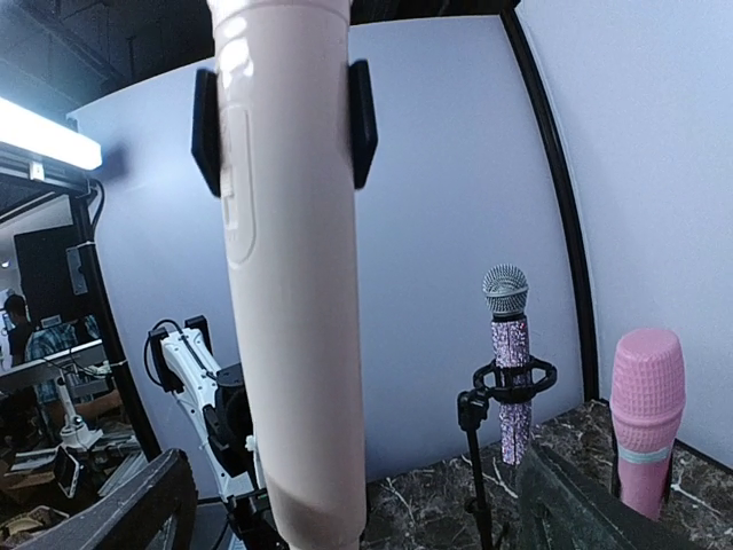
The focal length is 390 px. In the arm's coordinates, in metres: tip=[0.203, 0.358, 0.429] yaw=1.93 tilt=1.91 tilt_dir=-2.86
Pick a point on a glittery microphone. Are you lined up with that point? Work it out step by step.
Glittery microphone: at (505, 283)
Going straight down, the gripper lands at: (357, 475)
Offset right in the picture ≈ 0.153 m
Offset up in the picture ≈ 0.299 m
Picture right, in the arm's axes = (cos(yaw), sin(yaw)) = (cos(1.93), sin(1.93)) = (-0.352, 0.936)
Picture up, in the arm's axes = (-sin(yaw), cos(yaw)) = (-0.936, -0.352)
Move = offset right × picture right + offset up × picture up = 0.153 × (-0.352, 0.936) + 0.299 × (-0.936, -0.352) = (-0.334, 0.038) m
Target = tip + move = (0.203, 0.358) + (-0.334, 0.038) = (-0.131, 0.396) m
Distance to move = √((-0.334)² + 0.038²) = 0.336 m
Lined up (within 0.02 m)? 0.336 ≥ 0.02, so no
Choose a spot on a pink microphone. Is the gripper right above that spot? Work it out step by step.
Pink microphone: at (647, 392)
Going straight down, the gripper lands at: (357, 475)
Offset right in the picture ≈ 0.135 m
Offset up in the picture ≈ 0.055 m
Picture right, in the arm's axes = (cos(yaw), sin(yaw)) = (cos(1.93), sin(1.93)) = (-0.352, 0.936)
Picture up, in the arm's axes = (-sin(yaw), cos(yaw)) = (-0.936, -0.352)
Move = offset right × picture right + offset up × picture up = 0.135 × (-0.352, 0.936) + 0.055 × (-0.936, -0.352) = (-0.099, 0.107) m
Target = tip + move = (0.203, 0.358) + (-0.099, 0.107) = (0.104, 0.465) m
Distance to move = √((-0.099)² + 0.107²) = 0.146 m
Lined up (within 0.02 m)? 0.146 ≥ 0.02, so no
